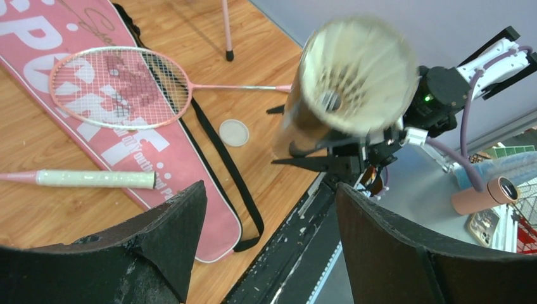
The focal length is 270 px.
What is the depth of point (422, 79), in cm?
31.6
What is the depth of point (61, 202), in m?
0.42
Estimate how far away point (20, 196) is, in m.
0.40
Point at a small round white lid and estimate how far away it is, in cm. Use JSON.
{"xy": [234, 133], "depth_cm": 59.5}
